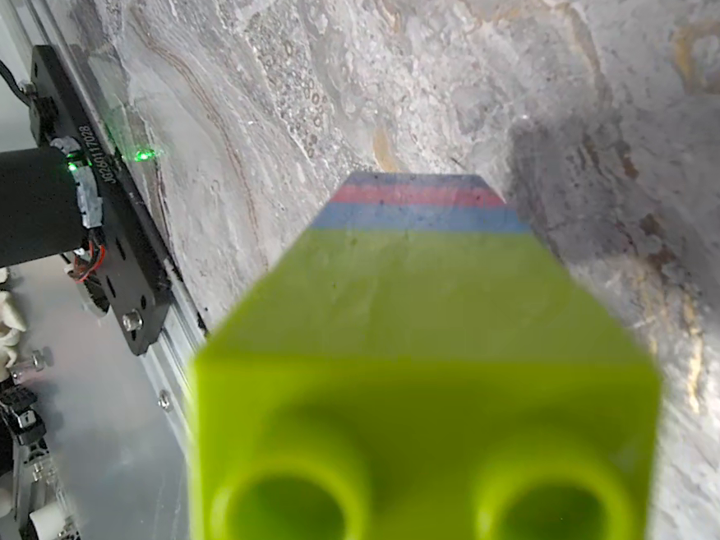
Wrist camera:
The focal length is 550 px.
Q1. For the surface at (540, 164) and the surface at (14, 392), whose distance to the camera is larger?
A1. The surface at (14, 392).

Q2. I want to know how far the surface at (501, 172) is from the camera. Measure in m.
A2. 0.13 meters.

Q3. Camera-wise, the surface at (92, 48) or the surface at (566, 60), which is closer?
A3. The surface at (566, 60).

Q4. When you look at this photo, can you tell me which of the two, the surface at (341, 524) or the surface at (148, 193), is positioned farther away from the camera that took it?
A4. The surface at (148, 193).

